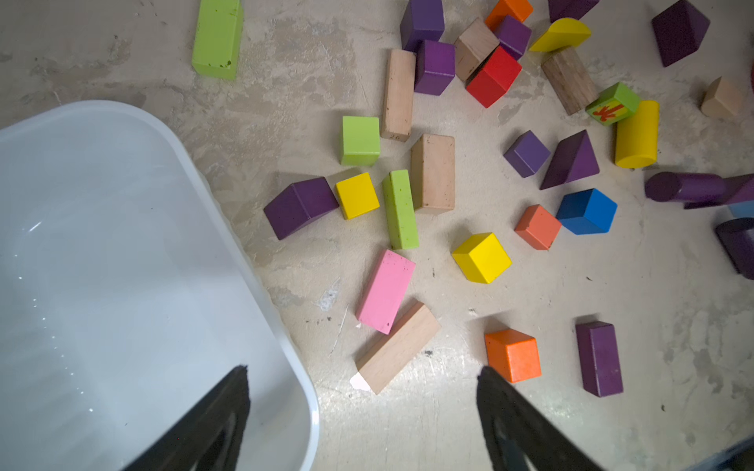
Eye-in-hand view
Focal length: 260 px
The longest side of the purple brick near (300, 205) is approximately 56 millimetres.
The green cube near (612, 104) lies at a distance from the storage bin near (122, 245) of about 450 millimetres.
The camera is separated from the green cube near (612, 104) by 262 millimetres.
From the image, the width of the purple brick near (300, 205) is estimated at 30 millimetres.
The camera depth at the storage bin near (122, 245) is 195 millimetres.
